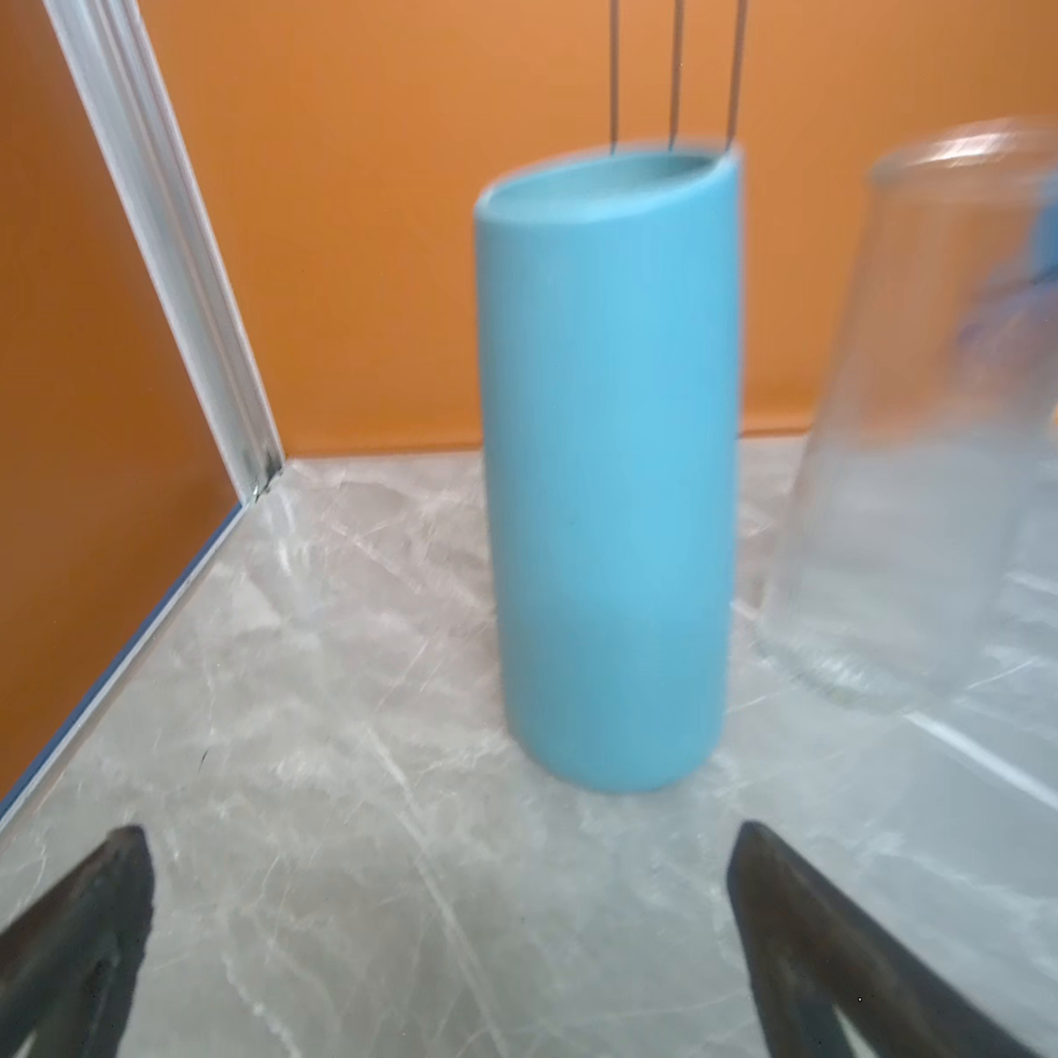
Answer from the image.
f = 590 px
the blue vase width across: 7.8 cm
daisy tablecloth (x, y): not found
